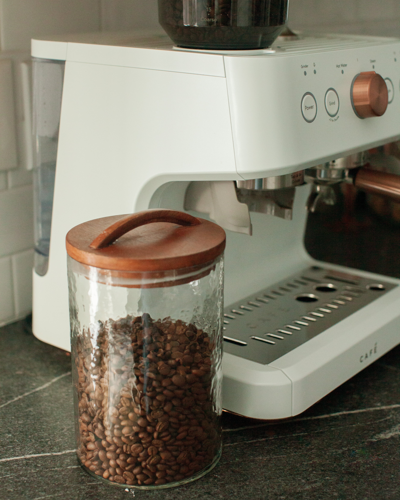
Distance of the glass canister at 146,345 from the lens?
27.5 inches
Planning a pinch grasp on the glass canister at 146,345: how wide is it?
4.6 inches
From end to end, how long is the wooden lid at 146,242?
4.9 inches
